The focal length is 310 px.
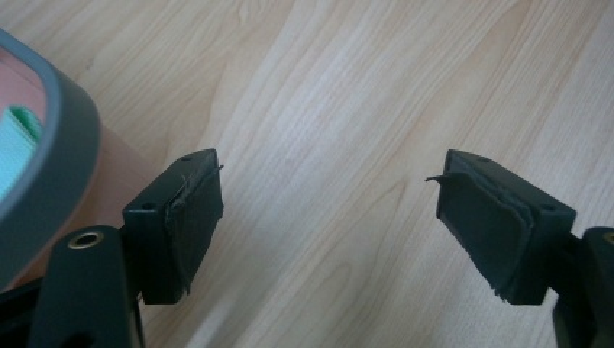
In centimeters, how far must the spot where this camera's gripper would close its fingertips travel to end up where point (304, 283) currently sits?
5.4

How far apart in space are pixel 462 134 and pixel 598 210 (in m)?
0.064

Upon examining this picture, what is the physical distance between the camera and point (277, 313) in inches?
5.48

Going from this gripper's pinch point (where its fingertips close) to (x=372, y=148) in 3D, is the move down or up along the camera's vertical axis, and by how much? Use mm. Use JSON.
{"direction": "up", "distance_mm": 20}

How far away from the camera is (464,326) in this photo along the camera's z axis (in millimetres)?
126

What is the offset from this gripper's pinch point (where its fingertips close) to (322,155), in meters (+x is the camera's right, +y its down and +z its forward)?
(-0.002, -0.016, 0.054)

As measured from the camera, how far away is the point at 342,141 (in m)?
0.168

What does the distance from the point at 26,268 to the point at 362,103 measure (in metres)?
0.155

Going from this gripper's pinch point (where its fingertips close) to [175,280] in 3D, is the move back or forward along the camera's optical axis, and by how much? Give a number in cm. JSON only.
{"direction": "back", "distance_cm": 3.9}

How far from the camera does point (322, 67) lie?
0.624ft

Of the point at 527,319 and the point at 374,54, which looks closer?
the point at 527,319

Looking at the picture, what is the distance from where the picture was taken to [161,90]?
0.669 feet

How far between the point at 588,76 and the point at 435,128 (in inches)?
3.29

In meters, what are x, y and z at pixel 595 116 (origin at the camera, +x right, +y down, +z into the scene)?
(0.142, -0.028, 0.152)

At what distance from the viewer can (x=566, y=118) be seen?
15.4cm

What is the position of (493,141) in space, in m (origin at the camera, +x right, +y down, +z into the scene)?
(0.093, -0.016, 0.155)

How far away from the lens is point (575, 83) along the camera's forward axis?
0.161 metres

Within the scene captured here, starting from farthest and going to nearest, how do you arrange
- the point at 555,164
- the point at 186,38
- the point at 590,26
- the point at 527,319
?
the point at 186,38
the point at 590,26
the point at 555,164
the point at 527,319

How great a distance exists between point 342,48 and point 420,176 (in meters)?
0.094

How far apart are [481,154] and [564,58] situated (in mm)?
75

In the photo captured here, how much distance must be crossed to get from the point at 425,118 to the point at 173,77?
0.160 m

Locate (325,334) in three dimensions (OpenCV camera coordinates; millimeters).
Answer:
(8, 68, 133)

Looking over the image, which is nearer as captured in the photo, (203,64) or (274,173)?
(274,173)

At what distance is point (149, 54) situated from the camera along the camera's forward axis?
0.220 metres

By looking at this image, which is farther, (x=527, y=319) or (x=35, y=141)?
(x=35, y=141)

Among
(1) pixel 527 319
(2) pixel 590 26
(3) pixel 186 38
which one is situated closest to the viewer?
(1) pixel 527 319

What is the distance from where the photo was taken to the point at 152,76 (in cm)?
21.1
